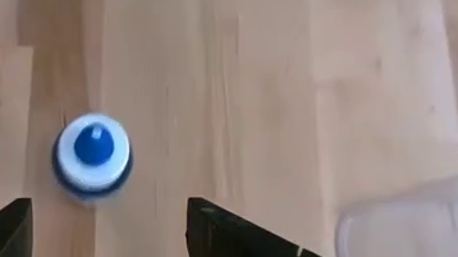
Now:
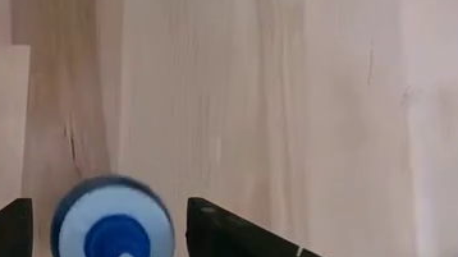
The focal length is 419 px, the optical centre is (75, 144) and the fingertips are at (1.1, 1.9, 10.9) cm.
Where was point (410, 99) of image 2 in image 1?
[316, 88]
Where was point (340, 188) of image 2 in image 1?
[266, 152]
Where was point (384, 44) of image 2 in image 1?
[297, 48]
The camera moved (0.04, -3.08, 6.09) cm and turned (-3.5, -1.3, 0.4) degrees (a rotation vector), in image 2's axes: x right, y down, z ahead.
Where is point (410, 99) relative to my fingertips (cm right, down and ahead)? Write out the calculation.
Match in image 1: (316, 88)
Lens distortion: small
With the camera's turn undone = (316, 88) rotated by (3.5, 1.3, -0.4) degrees = (331, 59)
Parallax in x = 331 − 410 = -79 px
Pixels from centre = 331 − 75 = 256 px
Depth = (focal length × move right − pixels from centre × move ahead) / parallax = (419 × 0.04 − 256 × 6.09) / (-79) = (16.76 − 1559.04) / (-79) = -1542.28 / (-79) = 19.5 cm
Right of the camera ≈ 15.8 cm
Down from the camera ≈ -2.2 cm
From the fingertips = (right, down, depth) − fingertips = (15.8, -2.2, 19.5) − (1.1, 1.9, 10.9) = (14.7, -4.1, 8.6) cm
Between the fingers? no
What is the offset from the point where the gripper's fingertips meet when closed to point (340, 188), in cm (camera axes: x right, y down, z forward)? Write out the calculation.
Match in image 1: (266, 152)
Lens distortion: small
With the camera's turn undone = (266, 152) rotated by (3.5, 1.3, -0.4) degrees = (278, 125)
Parallax in y = 125 − 188 = -63 px
Pixels from centre = 125 − 144 = -19 px
Depth = (focal length × move down − pixels from centre × move ahead) / parallax = (419 × (-3.08) − (-19) × 6.09) / (-63) = (-1290.52 − (-115.71)) / (-63) = -1174.81 / (-63) = 18.6 cm
Right of the camera = (x − centre x) × depth / focal length = (340 − 75) × 18.6 / 419 = 11.8 cm
Down from the camera = (y − centre y) × depth / focal length = (188 − 144) × 18.6 / 419 = 2.0 cm
From the fingertips = (right, down, depth) − fingertips = (11.8, 2.0, 18.6) − (1.1, 1.9, 10.9) = (10.7, 0.1, 7.7) cm
Between the fingers? no
